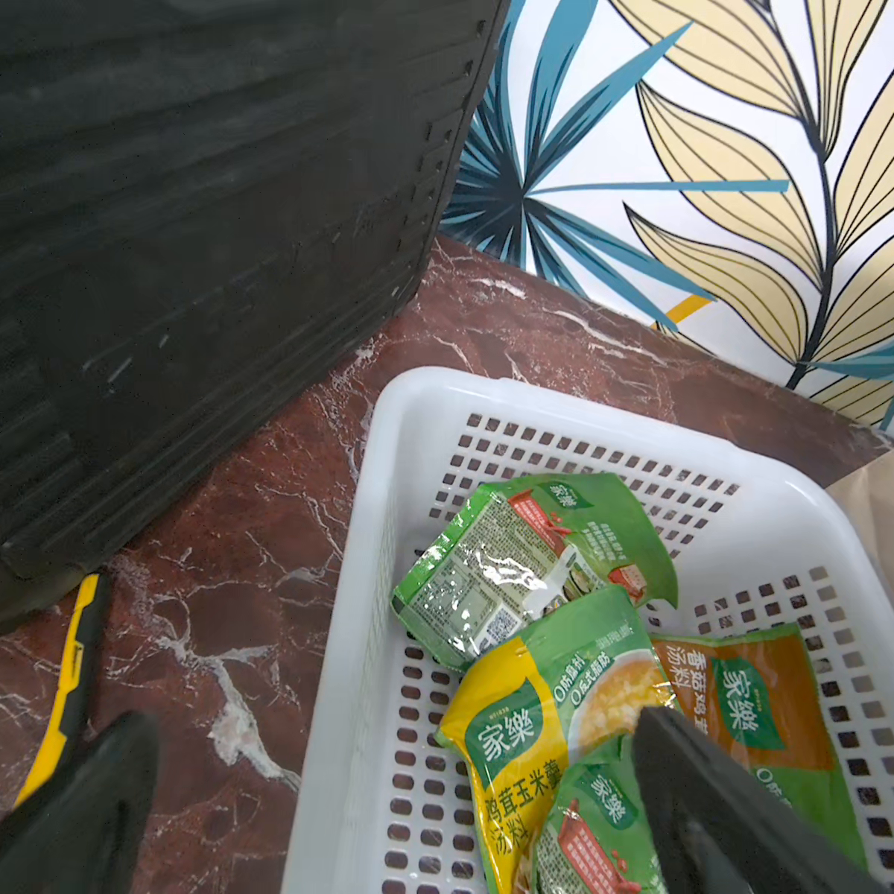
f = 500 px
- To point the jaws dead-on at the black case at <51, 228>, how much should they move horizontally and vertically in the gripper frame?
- 0.093 metres to the left; 0.076 metres up.
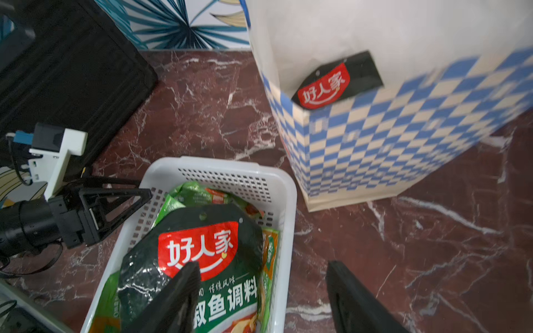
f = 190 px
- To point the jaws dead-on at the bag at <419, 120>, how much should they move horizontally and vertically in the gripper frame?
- 0.106 metres to the right; 0.056 metres up.
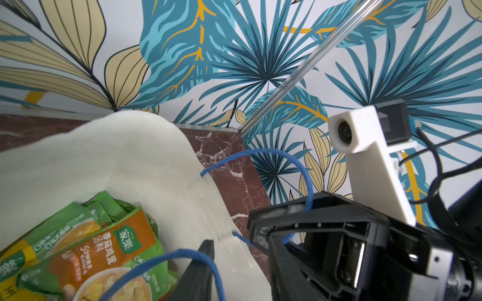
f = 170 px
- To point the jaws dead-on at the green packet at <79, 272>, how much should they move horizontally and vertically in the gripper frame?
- 0.211 metres to the left; 0.144 metres down.
